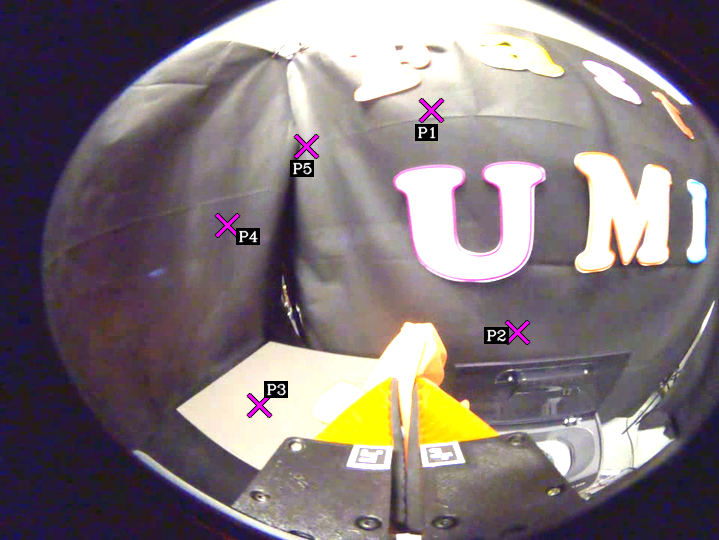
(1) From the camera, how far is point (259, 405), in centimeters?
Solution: I'd estimate 39.5 centimeters.
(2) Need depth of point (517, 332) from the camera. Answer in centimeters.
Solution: About 49.0 centimeters from the camera.
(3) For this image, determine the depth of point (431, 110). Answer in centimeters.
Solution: 43.9 centimeters or so.
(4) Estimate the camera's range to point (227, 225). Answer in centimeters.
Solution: It's about 53.2 centimeters away.
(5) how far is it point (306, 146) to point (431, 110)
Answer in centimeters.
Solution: roughly 35.5 centimeters
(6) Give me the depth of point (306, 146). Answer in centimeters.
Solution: I'd say 60.9 centimeters.
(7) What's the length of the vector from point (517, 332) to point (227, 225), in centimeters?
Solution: The distance is about 76.9 centimeters.
